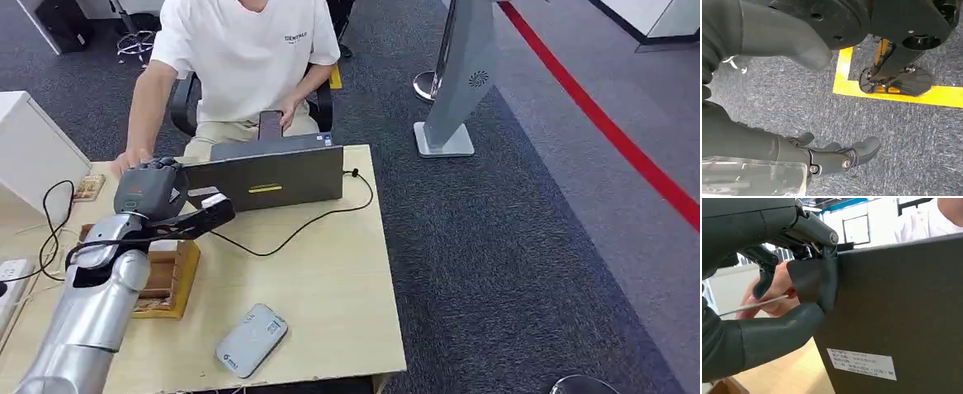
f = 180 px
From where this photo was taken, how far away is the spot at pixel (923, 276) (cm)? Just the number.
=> 10.5
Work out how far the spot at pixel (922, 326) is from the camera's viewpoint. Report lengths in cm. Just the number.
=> 12.1
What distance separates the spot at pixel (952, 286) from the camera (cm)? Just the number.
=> 10.0
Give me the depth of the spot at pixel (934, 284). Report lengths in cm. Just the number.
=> 10.4
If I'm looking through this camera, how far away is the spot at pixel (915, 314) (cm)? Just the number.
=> 11.9
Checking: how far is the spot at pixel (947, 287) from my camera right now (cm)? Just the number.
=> 10.2
